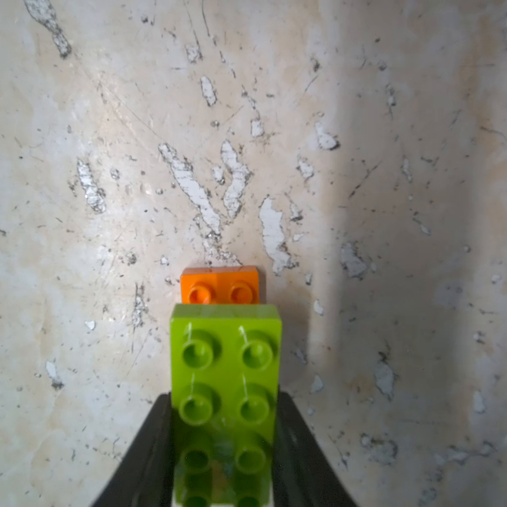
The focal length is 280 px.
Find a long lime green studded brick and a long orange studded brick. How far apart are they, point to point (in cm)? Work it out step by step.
Long lime green studded brick: pixel (225, 350), depth ≈ 7.6 cm
Long orange studded brick: pixel (221, 285), depth ≈ 11.4 cm
Offset in the image plane ≈ 1.2 cm
Depth offset = 11.4 - 7.6 = 3.8 cm
Straight-line distance = √(offset in the image plane² + depth offset²) = √(1.2² + 3.8²) = 4.0 cm
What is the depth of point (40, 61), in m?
0.111
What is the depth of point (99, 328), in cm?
12.7
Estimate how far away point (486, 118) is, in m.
0.112
